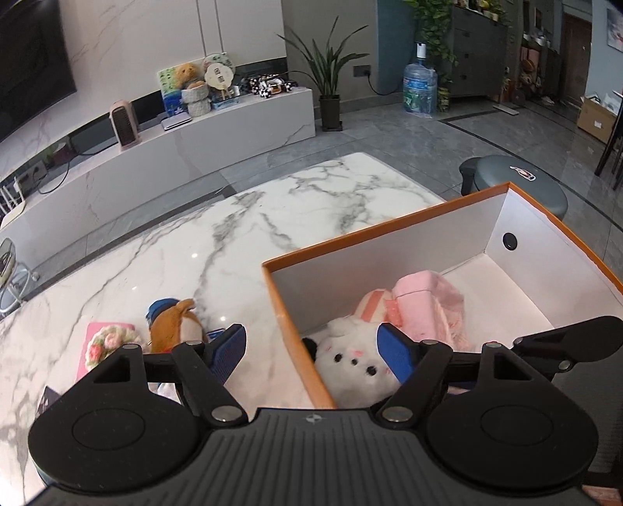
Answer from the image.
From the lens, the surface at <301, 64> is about 5.1 feet away.
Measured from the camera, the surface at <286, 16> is 4.2 feet away.
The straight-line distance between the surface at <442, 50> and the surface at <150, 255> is 8.0 feet.
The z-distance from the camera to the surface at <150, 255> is 1.3 feet.
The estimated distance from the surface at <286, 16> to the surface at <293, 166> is 3.3 feet.
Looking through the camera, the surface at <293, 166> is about 4.6 feet away.
